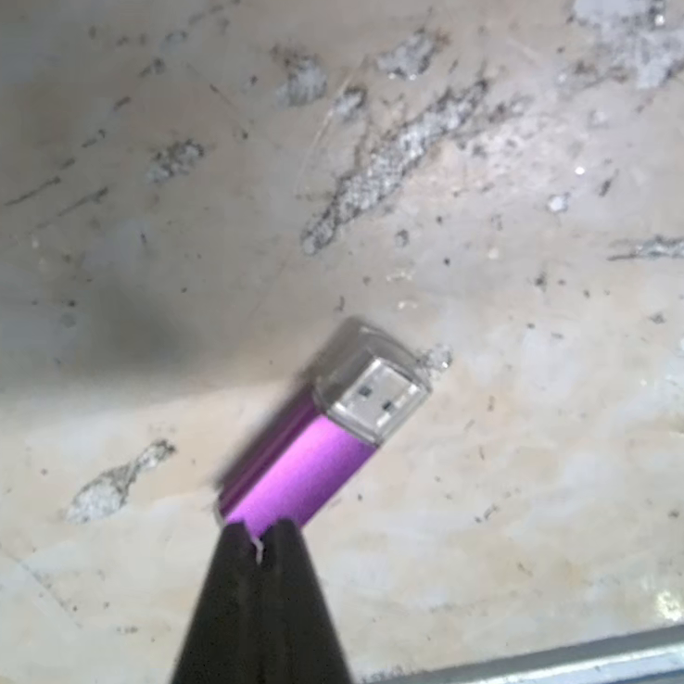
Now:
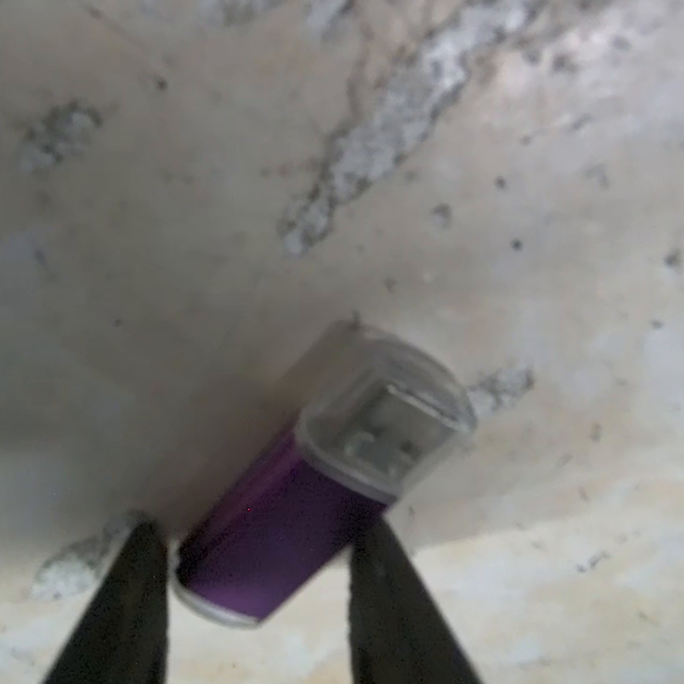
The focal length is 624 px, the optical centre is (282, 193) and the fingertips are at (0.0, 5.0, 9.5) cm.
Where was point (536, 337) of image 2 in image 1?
[455, 328]
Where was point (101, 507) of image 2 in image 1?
[140, 438]
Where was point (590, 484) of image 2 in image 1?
[487, 446]
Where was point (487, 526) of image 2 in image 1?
[414, 477]
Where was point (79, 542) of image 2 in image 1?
[115, 469]
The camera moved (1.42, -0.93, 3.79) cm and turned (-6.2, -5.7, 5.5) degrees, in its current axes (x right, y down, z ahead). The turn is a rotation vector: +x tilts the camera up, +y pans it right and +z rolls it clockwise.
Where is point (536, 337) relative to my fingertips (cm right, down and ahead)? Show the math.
Match in image 1: (455, 328)
Lens distortion: small
Without the rotation = (455, 328) rotated by (6.2, 5.7, -5.5) degrees = (530, 242)
Parallax in y = 242 - 337 = -95 px
Pixels from centre = 242 - 193 = 49 px
Depth = (focal length * move down - pixels from centre * move ahead) / parallax = (624 * (-0.93) - 49 * 3.79) / (-95) = (-580.32 - 185.71) / (-95) = -766.03 / (-95) = 8.1 cm
Right of the camera ≈ 3.3 cm
Down from the camera ≈ 1.7 cm
Offset = (right, down, depth) - fingertips = (3.3, 1.7, 8.1) - (0.0, 5.0, 9.5) = (3.3, -3.3, -1.4) cm
Between the fingers? no
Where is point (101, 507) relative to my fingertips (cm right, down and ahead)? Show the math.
Match in image 1: (140, 438)
Lens distortion: small
Without the rotation = (140, 438) rotated by (6.2, 5.7, -5.5) degrees = (227, 369)
Parallax in y = 369 - 507 = -138 px
Pixels from centre = 369 - 193 = 176 px
Depth = (focal length * move down - pixels from centre * move ahead) / parallax = (624 * (-0.93) - 176 * 3.79) / (-138) = (-580.32 - 667.04) / (-138) = -1247.36 / (-138) = 9.0 cm
Right of the camera ≈ -2.6 cm
Down from the camera ≈ 4.3 cm
Offset = (right, down, depth) - fingertips = (-2.6, 4.3, 9.0) - (0.0, 5.0, 9.5) = (-2.6, -0.7, -0.5) cm
Between the fingers? maybe
